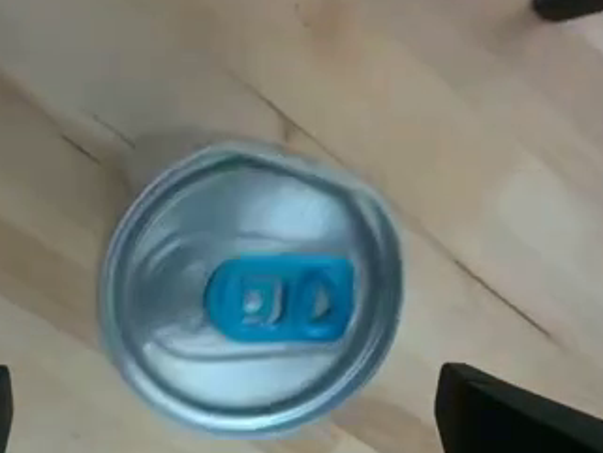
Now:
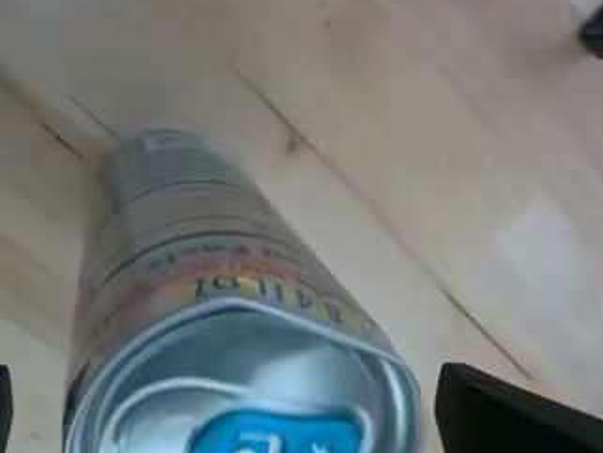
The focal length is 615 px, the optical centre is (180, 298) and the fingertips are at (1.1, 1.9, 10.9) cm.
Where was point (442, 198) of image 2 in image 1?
[437, 173]
